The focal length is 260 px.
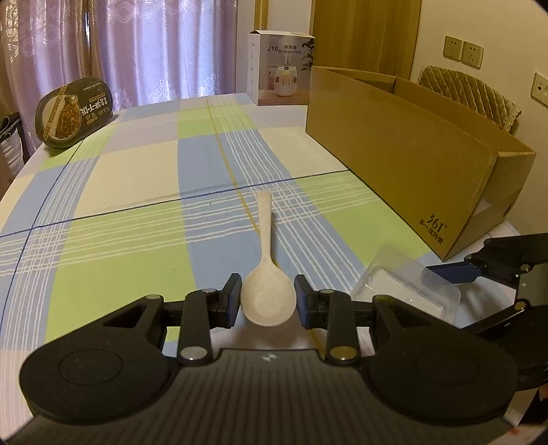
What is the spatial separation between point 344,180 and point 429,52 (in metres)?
0.865

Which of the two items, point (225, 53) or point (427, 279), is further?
point (225, 53)

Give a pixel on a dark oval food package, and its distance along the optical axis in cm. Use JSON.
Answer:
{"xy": [74, 111], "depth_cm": 37.9}

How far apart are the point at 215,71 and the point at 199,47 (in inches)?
7.23

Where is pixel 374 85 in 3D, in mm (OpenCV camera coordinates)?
(206, -261, 422)

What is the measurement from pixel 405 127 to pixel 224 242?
8.77 inches

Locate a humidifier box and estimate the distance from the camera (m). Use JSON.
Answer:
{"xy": [283, 67], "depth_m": 0.516}

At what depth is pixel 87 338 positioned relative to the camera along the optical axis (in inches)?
2.16

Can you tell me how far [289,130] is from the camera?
45.7cm

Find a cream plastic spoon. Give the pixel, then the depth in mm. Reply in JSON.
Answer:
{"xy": [268, 294], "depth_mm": 155}

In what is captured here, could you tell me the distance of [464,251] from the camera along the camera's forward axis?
0.775ft

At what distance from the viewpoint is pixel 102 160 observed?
352 mm

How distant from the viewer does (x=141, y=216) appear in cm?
25.9

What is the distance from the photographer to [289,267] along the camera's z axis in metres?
0.219

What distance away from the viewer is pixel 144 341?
0.060 metres

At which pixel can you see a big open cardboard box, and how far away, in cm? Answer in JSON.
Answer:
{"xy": [404, 164], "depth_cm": 25.3}

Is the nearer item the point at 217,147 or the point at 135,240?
the point at 135,240

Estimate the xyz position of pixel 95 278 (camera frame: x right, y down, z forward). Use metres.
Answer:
(-0.160, 0.055, 0.190)

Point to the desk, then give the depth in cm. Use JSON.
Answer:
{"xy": [130, 178], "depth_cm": 31.4}

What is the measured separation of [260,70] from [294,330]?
53.7 cm

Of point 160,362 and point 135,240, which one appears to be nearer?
point 160,362

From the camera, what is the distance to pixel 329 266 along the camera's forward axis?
0.729ft
